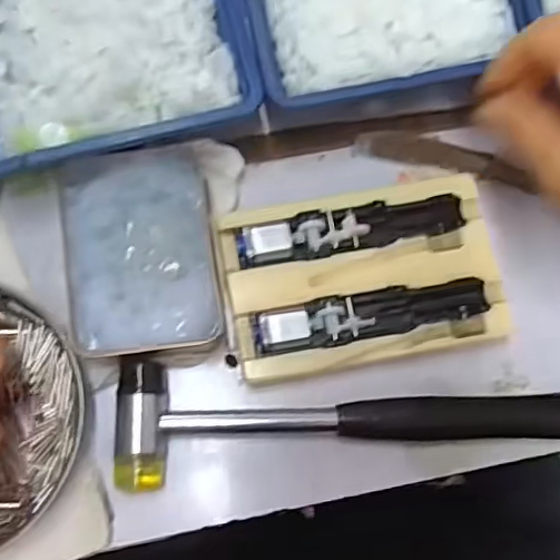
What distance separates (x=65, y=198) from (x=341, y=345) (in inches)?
6.24

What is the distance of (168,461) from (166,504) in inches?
0.82

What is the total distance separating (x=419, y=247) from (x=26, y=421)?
215 millimetres

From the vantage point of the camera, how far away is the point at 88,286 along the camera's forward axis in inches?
12.70

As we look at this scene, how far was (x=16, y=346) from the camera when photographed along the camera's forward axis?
12.40 inches

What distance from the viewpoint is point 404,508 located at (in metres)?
0.43

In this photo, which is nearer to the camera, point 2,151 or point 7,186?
point 2,151

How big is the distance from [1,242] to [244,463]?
0.17 m

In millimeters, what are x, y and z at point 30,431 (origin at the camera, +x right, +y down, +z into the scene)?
(-122, 74, 310)

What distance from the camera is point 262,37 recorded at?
320mm

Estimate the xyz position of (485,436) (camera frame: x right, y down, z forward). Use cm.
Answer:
(10.5, 8.0, 32.8)

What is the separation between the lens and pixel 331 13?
0.33 meters

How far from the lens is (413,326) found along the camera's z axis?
1.061ft

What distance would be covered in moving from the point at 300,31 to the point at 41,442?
0.795 ft

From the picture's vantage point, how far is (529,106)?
27.7 centimetres

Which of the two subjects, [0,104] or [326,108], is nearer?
[0,104]

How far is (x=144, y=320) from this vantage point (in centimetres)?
31.7

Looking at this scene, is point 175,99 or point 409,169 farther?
point 409,169

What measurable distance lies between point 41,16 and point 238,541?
32.1 cm

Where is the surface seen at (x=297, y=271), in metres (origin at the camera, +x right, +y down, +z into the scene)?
(0.009, -0.005, 0.327)

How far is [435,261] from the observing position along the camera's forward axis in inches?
13.06
